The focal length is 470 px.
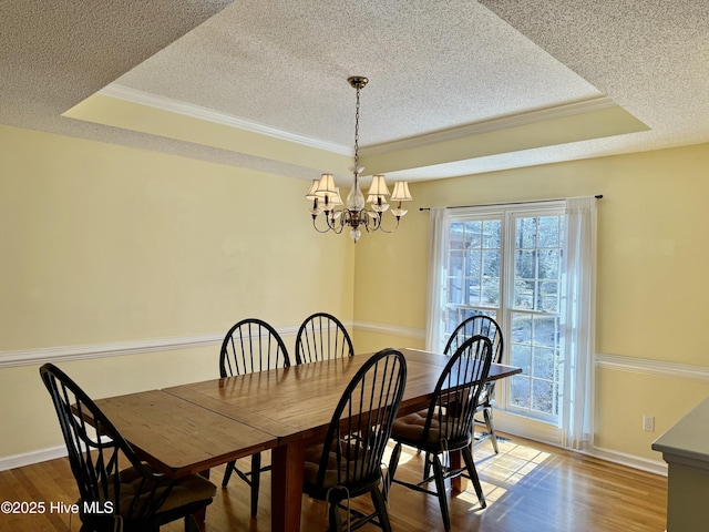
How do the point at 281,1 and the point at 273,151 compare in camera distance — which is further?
the point at 273,151

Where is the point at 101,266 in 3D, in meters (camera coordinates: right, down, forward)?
(-1.96, 0.00, 3.67)

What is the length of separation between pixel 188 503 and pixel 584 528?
2.17 metres

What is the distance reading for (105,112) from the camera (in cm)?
321

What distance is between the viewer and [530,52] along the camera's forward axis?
2.59 metres

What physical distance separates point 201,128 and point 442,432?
2.82m

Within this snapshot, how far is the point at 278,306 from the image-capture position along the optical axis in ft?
16.0

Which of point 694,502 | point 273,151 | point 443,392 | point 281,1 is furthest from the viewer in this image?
point 273,151

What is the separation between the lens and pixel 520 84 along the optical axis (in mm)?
3045

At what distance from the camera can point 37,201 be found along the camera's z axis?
3371mm

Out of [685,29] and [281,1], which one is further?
[281,1]

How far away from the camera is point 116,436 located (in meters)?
1.66

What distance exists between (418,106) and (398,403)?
2.24 m

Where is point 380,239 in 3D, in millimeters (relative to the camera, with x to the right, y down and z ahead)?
(298, -298, 5438)

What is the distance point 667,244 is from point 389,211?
9.00ft

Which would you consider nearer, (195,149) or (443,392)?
(443,392)

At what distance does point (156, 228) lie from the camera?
13.0 ft

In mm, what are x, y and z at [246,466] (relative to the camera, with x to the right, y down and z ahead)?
(-786, 1454, 3451)

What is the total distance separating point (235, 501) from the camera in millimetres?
2906

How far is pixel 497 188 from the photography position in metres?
4.44

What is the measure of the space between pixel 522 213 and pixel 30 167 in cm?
392

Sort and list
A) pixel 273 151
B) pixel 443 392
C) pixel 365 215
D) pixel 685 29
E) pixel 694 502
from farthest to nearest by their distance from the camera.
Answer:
pixel 273 151 → pixel 365 215 → pixel 443 392 → pixel 685 29 → pixel 694 502

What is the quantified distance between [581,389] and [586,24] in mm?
2906
